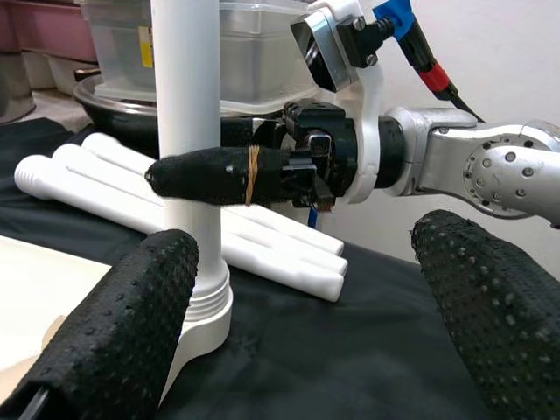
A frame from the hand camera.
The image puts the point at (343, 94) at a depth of 8.3 inches.
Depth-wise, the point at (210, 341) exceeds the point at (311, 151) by 2.4 inches.
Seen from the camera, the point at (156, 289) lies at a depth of 2.8 inches.
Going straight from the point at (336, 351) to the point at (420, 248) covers 8.4 inches.
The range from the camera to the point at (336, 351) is 11.2 inches.
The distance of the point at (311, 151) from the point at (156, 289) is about 5.5 inches.
